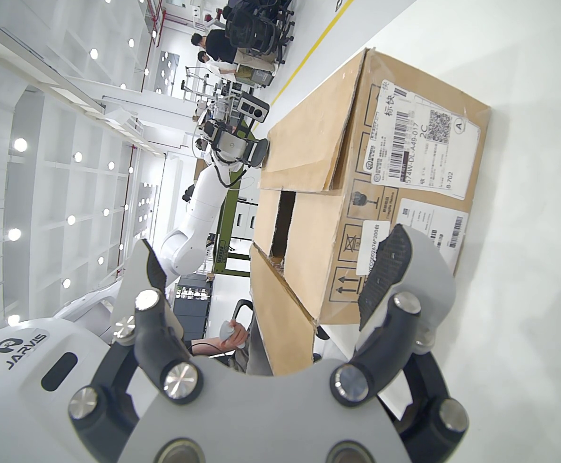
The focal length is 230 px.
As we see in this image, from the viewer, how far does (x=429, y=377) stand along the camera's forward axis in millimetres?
72

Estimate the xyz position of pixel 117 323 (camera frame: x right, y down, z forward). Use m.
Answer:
(-0.058, 0.033, 0.076)

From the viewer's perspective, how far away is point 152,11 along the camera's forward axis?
5.378 metres

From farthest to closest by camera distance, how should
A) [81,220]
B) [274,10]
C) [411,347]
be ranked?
1. [81,220]
2. [274,10]
3. [411,347]

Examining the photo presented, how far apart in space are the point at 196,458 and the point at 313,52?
10.622 feet

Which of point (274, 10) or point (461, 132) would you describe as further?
point (274, 10)

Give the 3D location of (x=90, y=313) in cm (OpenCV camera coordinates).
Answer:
(-42.2, 18.2, 46.7)

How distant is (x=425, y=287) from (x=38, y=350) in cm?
46.0

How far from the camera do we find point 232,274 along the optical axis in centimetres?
102.8

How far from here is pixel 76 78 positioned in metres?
3.838

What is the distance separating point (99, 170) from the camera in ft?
17.738

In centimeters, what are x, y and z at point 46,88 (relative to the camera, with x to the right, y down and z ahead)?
(-438.7, -267.9, 360.1)

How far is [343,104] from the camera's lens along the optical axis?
0.187 m

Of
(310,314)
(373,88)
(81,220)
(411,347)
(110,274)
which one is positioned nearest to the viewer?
(411,347)

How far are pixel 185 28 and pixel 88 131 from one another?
3928 millimetres

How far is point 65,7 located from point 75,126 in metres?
2.221

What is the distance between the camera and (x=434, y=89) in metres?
0.189

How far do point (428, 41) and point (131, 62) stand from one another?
25.705 ft

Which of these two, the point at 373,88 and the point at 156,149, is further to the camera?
the point at 156,149

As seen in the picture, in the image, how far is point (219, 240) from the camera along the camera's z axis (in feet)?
3.339

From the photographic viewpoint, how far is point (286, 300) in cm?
27.1

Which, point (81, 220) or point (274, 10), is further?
point (81, 220)

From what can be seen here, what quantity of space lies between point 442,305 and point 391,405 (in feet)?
1.053
